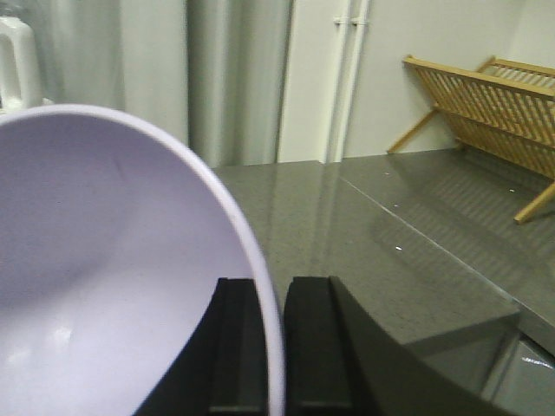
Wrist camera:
Is the spot at pixel column 368, row 274 nearer the camera than the spot at pixel column 349, row 388 is?
No
Any idea how far the spot at pixel column 368, row 274 is from the spot at pixel column 534, row 28 in millimetres?
About 972 mm
The spot at pixel column 226, row 193 closer than 70 mm to the lens?
No
Nearer to camera: the spot at pixel column 252, row 82, or the spot at pixel column 97, row 239?
The spot at pixel column 97, row 239
Can you tell how far the spot at pixel column 534, row 28 is from the camera in millimetres?
About 1212 mm
How far away does the spot at pixel column 488, row 23 sit from the point where this was shot in millimetres?
About 1203 mm
Say how far the spot at pixel column 226, row 193 is from the spot at pixel column 488, row 23. Use millimetres.
About 1329 mm
